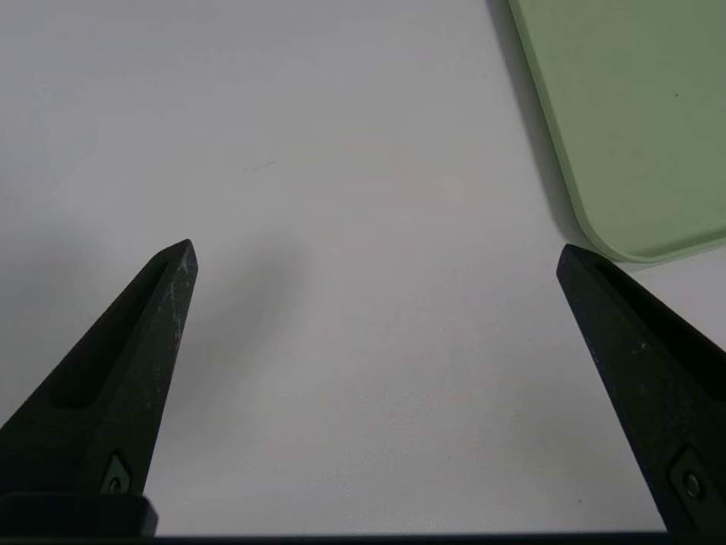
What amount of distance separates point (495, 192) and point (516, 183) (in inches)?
0.50

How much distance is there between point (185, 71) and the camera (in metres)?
0.234

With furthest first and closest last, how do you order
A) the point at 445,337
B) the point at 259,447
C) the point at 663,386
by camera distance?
the point at 445,337
the point at 259,447
the point at 663,386

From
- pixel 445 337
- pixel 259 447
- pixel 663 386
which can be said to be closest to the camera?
pixel 663 386

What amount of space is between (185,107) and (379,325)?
0.140 meters

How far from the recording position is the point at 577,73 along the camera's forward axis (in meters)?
0.272

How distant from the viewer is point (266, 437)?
21.5cm

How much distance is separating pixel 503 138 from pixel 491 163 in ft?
0.053

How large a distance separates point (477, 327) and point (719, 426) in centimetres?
16.8

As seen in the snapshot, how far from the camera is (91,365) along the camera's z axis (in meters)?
0.080

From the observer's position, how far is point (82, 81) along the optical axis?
224mm

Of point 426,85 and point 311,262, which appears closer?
point 311,262

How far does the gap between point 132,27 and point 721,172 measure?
32.3cm

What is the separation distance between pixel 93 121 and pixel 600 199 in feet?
0.842

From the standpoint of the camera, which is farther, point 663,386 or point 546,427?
point 546,427

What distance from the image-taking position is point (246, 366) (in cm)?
21.9

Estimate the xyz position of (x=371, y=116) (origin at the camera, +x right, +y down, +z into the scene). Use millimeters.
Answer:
(4, -79, 248)

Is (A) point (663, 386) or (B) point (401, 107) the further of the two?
(B) point (401, 107)

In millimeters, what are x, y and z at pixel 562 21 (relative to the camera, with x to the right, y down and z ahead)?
(111, -140, 276)

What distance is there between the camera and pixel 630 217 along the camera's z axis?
26.4 cm

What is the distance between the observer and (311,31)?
9.83 inches

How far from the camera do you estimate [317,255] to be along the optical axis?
232 millimetres

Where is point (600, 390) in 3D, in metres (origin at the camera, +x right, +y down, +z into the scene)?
(0.118, 0.059, 0.248)
